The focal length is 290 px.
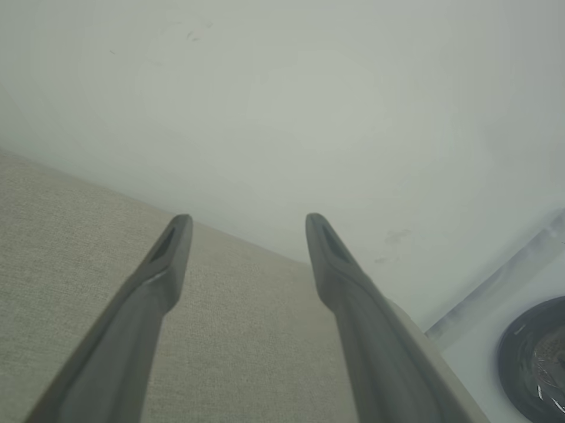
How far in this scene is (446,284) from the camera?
1076 mm

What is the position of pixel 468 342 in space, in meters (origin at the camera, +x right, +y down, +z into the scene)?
(0.739, 0.524, 1.189)

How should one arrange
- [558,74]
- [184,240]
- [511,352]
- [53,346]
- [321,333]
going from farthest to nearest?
[511,352] → [558,74] → [321,333] → [53,346] → [184,240]

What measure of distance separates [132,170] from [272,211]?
0.324 metres

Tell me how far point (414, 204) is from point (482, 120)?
27.1cm

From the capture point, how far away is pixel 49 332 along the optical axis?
0.201 metres

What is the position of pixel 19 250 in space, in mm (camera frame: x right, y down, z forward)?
(-239, 36, 236)

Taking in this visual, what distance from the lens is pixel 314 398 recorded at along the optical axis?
0.312 meters

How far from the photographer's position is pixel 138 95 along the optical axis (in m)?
0.490

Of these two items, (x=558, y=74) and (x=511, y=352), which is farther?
(x=511, y=352)

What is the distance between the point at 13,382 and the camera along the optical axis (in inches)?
6.50

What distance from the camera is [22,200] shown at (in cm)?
28.4

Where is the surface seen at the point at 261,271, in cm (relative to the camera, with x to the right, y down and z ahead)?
(-3.5, 9.5, 45.6)

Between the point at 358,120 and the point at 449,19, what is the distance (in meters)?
0.275

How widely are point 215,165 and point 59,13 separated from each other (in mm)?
360

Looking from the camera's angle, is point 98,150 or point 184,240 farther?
point 98,150

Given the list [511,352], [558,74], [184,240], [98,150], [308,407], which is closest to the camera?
[184,240]

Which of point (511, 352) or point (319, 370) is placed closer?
point (319, 370)

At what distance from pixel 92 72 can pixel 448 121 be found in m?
0.782

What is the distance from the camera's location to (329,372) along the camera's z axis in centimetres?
35.8

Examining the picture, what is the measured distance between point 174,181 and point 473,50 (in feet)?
2.385

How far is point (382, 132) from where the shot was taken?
68.3 centimetres

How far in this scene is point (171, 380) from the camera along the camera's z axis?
0.231m
